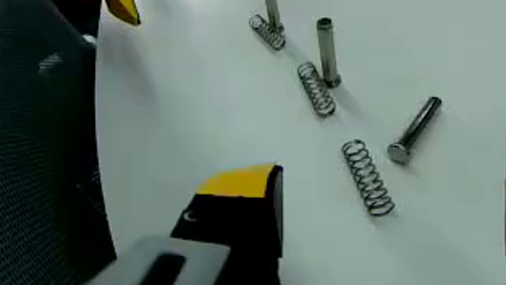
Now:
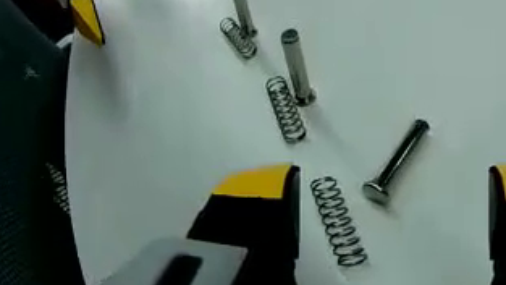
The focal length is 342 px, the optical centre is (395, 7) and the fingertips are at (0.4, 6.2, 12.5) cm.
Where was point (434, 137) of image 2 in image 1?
[447, 113]
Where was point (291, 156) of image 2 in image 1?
[320, 128]
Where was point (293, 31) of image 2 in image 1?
[327, 19]
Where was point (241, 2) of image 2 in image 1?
[271, 0]
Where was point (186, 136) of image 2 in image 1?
[221, 114]
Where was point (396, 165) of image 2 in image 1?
[417, 131]
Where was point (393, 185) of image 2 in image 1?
[415, 147]
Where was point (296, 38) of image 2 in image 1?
[330, 25]
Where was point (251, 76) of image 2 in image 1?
[280, 65]
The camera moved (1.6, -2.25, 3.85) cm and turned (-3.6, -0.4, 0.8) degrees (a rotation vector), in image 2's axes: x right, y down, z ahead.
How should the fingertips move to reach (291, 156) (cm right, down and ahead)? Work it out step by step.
Same point in image 1: (320, 128)
Lens distortion: too large to triangulate
Depth by eye ≈ 19.0 cm
Right of the camera ≈ -6.4 cm
Down from the camera ≈ 9.2 cm
Offset = (right, down, depth) − fingertips = (-6.4, 9.2, 19.0) − (0.4, 6.2, 12.5) = (-6.8, 3.0, 6.5) cm
Between the fingers? no
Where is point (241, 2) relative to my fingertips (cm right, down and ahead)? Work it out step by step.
Same point in image 1: (271, 0)
Lens distortion: too large to triangulate
Depth by eye ≈ 27.0 cm
Right of the camera ≈ -13.1 cm
Down from the camera ≈ -0.4 cm
Offset = (right, down, depth) − fingertips = (-13.1, -0.4, 27.0) − (0.4, 6.2, 12.5) = (-13.5, -6.6, 14.5) cm
Between the fingers? no
